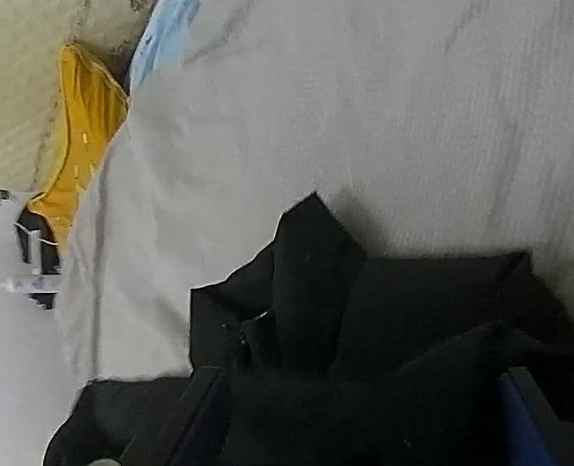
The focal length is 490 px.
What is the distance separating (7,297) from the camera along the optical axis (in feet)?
5.510

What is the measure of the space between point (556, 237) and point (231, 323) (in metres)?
0.290

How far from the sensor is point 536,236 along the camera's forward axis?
238 millimetres

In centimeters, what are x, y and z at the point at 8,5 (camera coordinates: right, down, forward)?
(-64.0, -50.2, 88.7)

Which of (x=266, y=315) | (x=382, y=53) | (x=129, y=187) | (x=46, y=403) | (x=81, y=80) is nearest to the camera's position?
(x=382, y=53)

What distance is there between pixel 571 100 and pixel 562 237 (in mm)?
73

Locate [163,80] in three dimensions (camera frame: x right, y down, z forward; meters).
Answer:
(-0.191, -0.227, 0.705)

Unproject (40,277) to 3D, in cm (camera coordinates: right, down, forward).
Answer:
(-80.3, 13.4, 145.1)

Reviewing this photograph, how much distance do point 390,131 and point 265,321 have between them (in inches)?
6.87

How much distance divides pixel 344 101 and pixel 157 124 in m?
0.408

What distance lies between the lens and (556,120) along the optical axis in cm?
22.8

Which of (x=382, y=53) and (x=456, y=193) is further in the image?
(x=382, y=53)

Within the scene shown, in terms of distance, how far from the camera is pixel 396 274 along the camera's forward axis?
0.283 m

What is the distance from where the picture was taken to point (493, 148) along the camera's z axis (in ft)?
0.861

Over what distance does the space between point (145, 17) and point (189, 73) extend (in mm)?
503

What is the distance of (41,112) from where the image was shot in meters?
1.182

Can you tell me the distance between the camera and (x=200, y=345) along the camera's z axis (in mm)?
469

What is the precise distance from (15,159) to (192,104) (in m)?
0.974

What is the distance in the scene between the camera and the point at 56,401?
157.7cm

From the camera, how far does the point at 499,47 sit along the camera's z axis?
0.847 feet

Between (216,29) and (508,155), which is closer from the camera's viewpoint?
(508,155)

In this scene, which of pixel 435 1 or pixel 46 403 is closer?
pixel 435 1

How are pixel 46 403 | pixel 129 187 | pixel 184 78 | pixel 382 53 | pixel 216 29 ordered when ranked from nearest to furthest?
pixel 382 53
pixel 216 29
pixel 184 78
pixel 129 187
pixel 46 403
